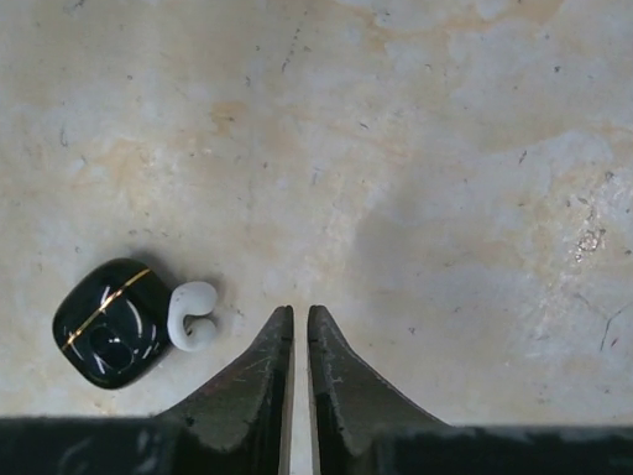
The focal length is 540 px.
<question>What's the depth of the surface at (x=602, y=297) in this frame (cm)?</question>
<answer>18.0</answer>
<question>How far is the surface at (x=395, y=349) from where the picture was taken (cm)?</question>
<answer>20.3</answer>
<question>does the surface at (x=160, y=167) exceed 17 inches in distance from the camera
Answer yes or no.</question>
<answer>No</answer>
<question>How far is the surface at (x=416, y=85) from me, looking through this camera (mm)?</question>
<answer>180</answer>
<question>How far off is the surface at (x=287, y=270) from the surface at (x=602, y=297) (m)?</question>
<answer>0.111</answer>
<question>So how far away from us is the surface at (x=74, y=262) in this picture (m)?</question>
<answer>0.229</answer>
